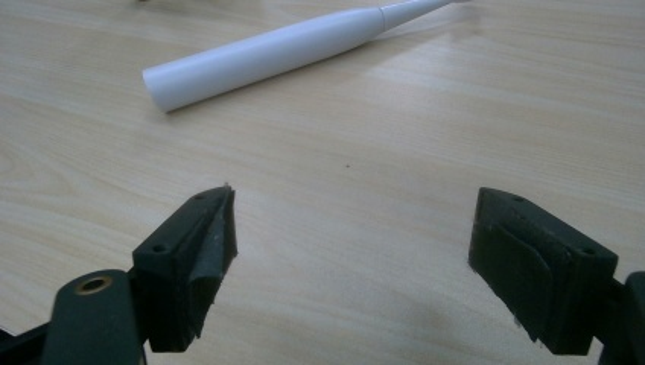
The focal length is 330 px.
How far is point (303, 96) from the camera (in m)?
0.205
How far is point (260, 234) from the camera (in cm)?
15.5
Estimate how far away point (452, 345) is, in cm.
12.3
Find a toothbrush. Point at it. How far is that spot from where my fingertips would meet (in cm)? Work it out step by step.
Where the fingertips would meet: at (348, 201), depth: about 11.2 cm
Toothbrush: at (280, 50), depth: about 20.1 cm
Forward = object depth - fingertip depth = 20.1 - 11.2 = 8.9 cm
Right of the fingertips: about -3.4 cm
Down from the fingertips: about -8.6 cm
Straight-line distance = sqrt(forward^2 + right^2 + down^2) = sqrt(8.9^2 + (-3.4)^2 + (-8.6)^2) = 12.8 cm
